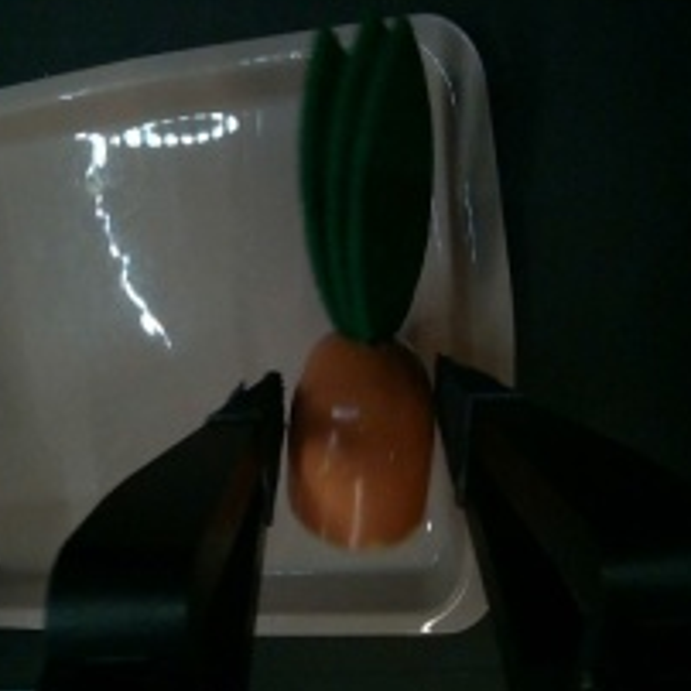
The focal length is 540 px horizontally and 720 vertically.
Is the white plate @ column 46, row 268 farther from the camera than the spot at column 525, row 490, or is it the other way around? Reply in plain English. Between the white plate @ column 46, row 268 and the spot at column 525, row 490, the greater distance from the camera belongs to the white plate @ column 46, row 268.
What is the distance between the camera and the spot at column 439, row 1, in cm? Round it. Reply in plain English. In this image, the depth of the spot at column 439, row 1 is roughly 16 centimetres.
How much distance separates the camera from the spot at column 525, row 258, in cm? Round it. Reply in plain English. From the viewpoint of this photo, the spot at column 525, row 258 is 17 centimetres away.
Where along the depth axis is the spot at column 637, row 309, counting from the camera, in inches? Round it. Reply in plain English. From the viewpoint of this photo, the spot at column 637, row 309 is 7 inches away.
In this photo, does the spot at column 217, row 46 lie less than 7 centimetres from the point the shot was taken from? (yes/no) No
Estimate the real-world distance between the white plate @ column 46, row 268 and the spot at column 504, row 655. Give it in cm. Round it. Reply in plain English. The spot at column 504, row 655 lies at a distance from the white plate @ column 46, row 268 of about 17 centimetres.
